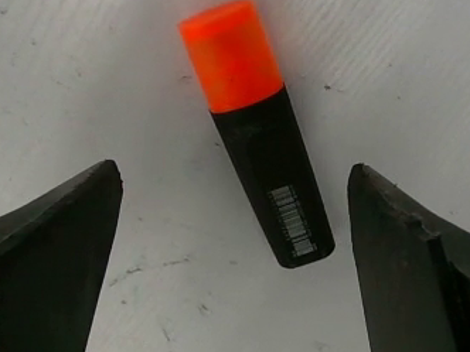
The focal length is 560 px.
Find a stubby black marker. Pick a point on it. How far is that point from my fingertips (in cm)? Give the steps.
Where the fingertips would meet: pixel (233, 179), depth: about 14.9 cm
Stubby black marker: pixel (225, 38), depth: about 17.9 cm
Ahead = object depth - fingertip depth = 17.9 - 14.9 = 3.0 cm
Right of the fingertips: about -0.4 cm
Down from the fingertips: about -4.2 cm
Straight-line distance = sqrt(ahead^2 + right^2 + down^2) = sqrt(3.0^2 + (-0.4)^2 + (-4.2)^2) = 5.2 cm
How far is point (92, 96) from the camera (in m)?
0.199
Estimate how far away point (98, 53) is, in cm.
19.4
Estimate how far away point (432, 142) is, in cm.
21.5
